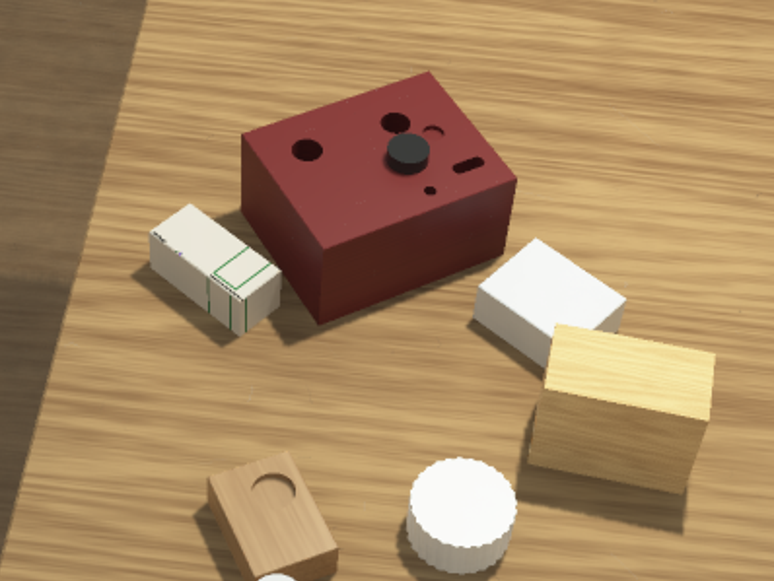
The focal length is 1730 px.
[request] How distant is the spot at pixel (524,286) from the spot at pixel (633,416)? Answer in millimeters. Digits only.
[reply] 131
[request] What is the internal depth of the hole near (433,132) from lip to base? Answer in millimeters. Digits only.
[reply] 4
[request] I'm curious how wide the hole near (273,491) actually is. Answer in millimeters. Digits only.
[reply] 24
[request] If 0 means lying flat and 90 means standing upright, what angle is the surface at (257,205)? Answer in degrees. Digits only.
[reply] 90
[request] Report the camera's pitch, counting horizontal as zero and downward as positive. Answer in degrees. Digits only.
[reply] 49
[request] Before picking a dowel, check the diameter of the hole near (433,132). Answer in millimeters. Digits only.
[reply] 13
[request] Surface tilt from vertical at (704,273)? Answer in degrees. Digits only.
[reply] 90
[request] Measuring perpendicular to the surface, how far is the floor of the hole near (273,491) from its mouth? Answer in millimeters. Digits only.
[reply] 4
